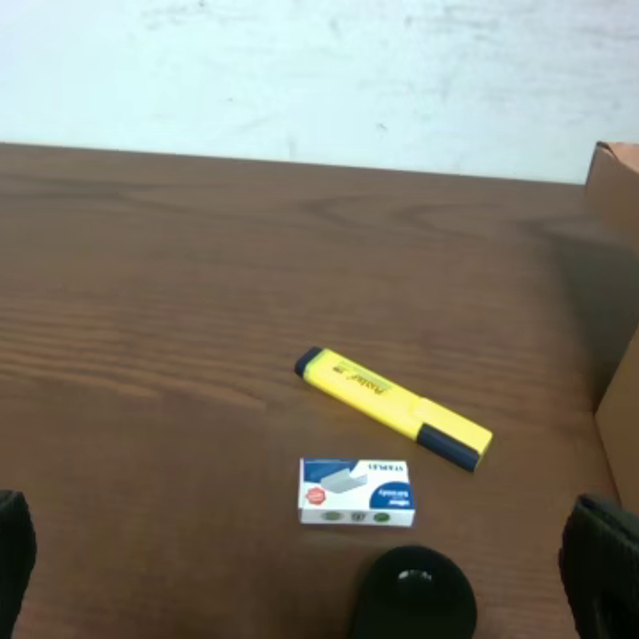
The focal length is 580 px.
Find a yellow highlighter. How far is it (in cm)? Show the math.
Position in the image: (425, 423)
Edge pixels: (305, 355), (484, 453)
Apparent span = √((484 - 305)² + (453 - 355)²) = 204 px
Physical span ≈ 11.3 cm
Distance from the camera = focal length × physical span / apparent span = 580 × 11.3 / 204 = 32.1 cm
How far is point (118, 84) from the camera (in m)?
0.581
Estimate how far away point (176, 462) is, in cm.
29.8
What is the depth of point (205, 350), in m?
0.368
